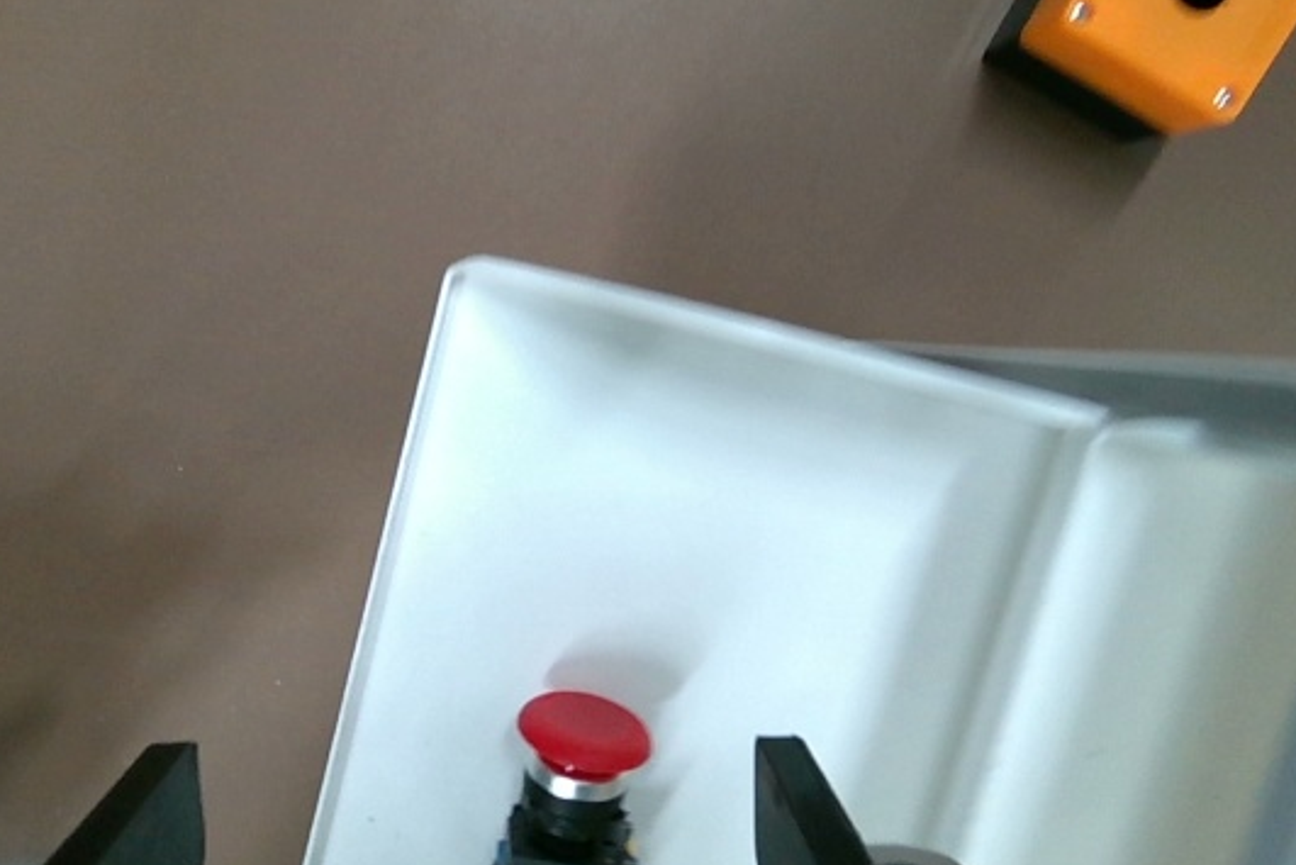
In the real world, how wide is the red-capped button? ~3.5 centimetres.
